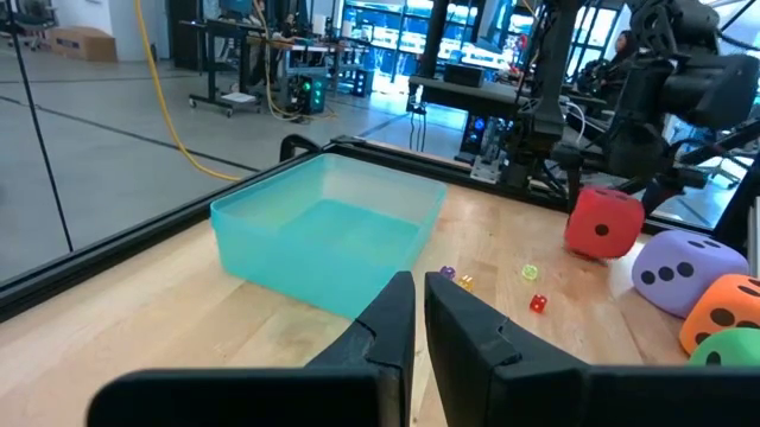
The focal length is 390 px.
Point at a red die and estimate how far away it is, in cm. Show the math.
Position in the image: (606, 221)
Endpoints: (594, 256), (616, 191)
Size in the image = √((616 − 594)² + (256 − 191)²) = 69 px
Physical size ≈ 9.2 cm
Distance = focal length × physical size / size in the image = 390 × 9.2 / 69 = 52.0 cm
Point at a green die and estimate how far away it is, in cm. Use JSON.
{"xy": [729, 349], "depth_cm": 28.0}
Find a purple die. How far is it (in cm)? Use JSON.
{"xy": [684, 260], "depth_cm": 42.1}
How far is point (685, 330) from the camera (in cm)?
37.6
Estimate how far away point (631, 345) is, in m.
0.377
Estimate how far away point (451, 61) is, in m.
1.202
